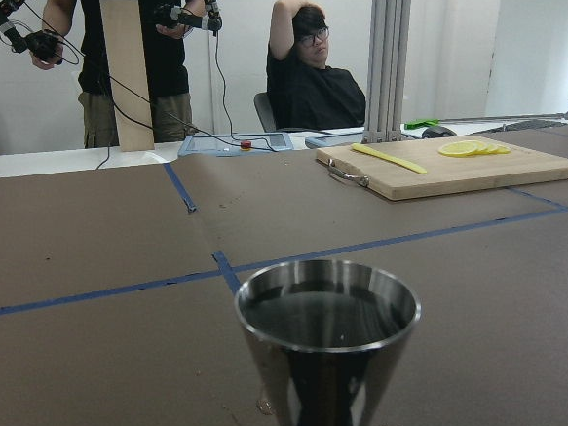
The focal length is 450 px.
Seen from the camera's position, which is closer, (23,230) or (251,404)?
(251,404)

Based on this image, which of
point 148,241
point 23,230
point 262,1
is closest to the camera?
point 148,241

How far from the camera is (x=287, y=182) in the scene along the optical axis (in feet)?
2.082

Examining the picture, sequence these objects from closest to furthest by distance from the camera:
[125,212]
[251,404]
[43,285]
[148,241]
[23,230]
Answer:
[251,404]
[43,285]
[148,241]
[23,230]
[125,212]

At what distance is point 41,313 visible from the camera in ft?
1.074

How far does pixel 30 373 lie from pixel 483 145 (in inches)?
26.80

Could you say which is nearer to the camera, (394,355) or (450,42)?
(394,355)

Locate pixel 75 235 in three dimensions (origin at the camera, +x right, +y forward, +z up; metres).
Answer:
(-0.212, 0.462, -0.023)

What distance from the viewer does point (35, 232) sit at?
47.1 centimetres

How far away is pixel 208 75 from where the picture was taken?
257.0cm

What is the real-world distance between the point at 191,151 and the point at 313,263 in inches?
39.46

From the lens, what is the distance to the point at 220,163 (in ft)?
2.395

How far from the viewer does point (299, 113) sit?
1.926 meters

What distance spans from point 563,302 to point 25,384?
36.5 cm

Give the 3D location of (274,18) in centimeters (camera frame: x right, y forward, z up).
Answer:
(-4.0, 185.6, 79.7)

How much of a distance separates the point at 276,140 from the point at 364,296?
3.602 feet

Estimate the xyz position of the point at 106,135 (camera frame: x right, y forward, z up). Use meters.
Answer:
(-0.617, 1.583, 0.271)

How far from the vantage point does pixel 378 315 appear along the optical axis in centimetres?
18.0

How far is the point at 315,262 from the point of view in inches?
7.60

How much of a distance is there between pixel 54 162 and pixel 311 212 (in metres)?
0.923

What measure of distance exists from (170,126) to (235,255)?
1349 mm

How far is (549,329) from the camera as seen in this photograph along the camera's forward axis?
30.2cm

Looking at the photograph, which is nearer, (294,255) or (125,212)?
(294,255)
